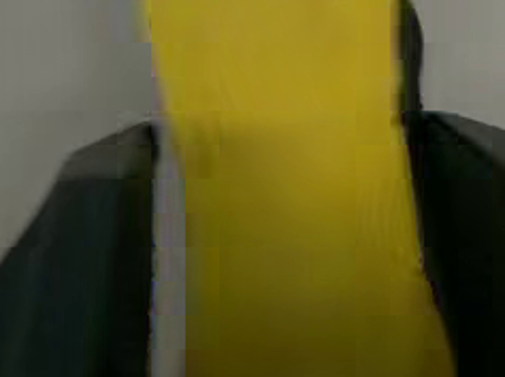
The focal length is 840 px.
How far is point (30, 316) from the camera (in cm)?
6.6
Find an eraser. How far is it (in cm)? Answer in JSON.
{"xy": [297, 184], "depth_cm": 8.8}
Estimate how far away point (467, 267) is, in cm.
8.3
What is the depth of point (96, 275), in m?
0.069
